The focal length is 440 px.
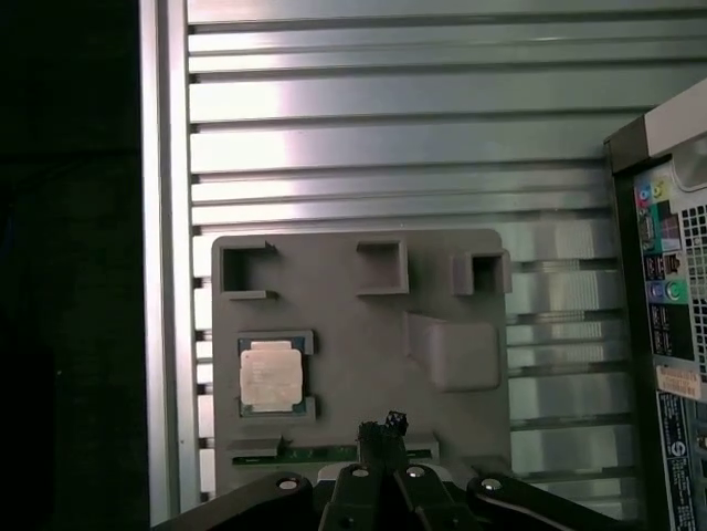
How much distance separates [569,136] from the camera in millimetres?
343

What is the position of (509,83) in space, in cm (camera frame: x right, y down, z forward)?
(12.5, -14.8, 34.3)

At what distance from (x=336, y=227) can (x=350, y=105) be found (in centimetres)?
9.6

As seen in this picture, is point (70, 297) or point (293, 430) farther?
point (70, 297)

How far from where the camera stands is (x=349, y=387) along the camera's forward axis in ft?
1.059

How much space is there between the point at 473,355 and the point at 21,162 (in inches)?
53.51

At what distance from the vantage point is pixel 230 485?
0.315 meters

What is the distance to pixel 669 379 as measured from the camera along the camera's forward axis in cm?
30.2

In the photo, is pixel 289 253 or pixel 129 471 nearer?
pixel 289 253

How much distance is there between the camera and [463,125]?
341 mm

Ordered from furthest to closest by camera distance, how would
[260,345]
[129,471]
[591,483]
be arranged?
[129,471], [591,483], [260,345]

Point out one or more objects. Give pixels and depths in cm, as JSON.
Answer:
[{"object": "raised block", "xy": [457, 351], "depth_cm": 18.6}]

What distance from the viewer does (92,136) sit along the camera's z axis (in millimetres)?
1180

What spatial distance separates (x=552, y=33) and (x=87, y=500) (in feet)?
4.606

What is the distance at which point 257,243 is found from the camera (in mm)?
289

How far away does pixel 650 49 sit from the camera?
34.6 cm

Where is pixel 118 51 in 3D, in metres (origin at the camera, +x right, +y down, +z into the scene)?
(-0.642, -0.604, 1.190)

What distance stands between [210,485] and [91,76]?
126.5cm
